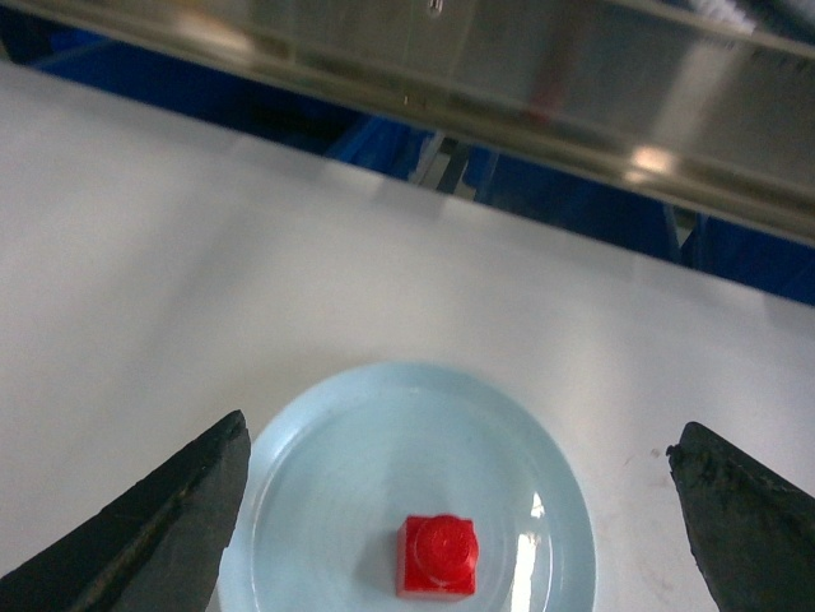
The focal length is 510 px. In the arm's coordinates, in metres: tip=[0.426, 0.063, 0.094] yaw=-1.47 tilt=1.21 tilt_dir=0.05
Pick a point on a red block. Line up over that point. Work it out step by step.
Red block: at (438, 553)
Going straight down, the gripper lands at: (384, 600)
Gap right in the picture: about 0.016 m
Gap up in the picture: about 0.008 m
Picture right, in the arm's axes = (cos(yaw), sin(yaw)) = (cos(-1.47), sin(-1.47)) = (0.101, -0.995)
Picture up, in the arm's axes = (-sin(yaw), cos(yaw)) = (0.995, 0.101)
Move = gap right * picture right + gap up * picture up = 0.016 * (0.101, -0.995) + 0.008 * (0.995, 0.101) = (0.010, -0.015) m
Target = tip + move = (0.426, 0.063) + (0.010, -0.015) = (0.436, 0.048) m
Length of the move = sqrt(0.010^2 + (-0.015)^2) = 0.018 m
Lined up to begin with (within 0.02 m)? 0.018 < 0.02, so yes
